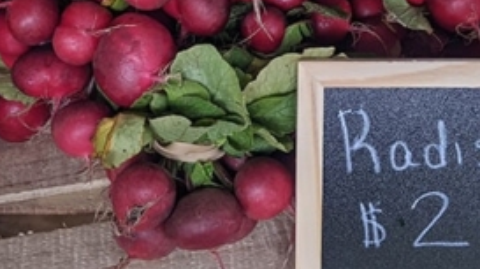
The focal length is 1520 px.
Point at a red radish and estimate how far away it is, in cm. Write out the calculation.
Location: (132, 57)
Endpoints: (108, 99), (153, 20)
Apparent size = √((153 − 108)² + (99 − 20)²) = 91 px
Actual size ≈ 4.7 cm
Distance = focal length × actual size ÷ apparent size = 1520 × 4.7 ÷ 91 = 78.5 cm
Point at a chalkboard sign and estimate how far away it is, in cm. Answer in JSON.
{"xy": [472, 183], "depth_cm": 79.0}
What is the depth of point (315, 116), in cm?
77.3
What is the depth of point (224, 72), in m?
0.769
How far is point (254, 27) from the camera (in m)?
0.804
